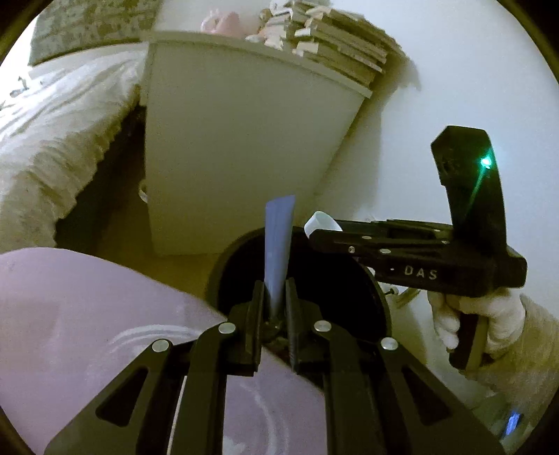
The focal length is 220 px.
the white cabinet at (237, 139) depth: 52 cm
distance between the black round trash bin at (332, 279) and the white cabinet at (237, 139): 41 cm
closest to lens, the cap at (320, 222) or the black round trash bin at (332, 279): The cap
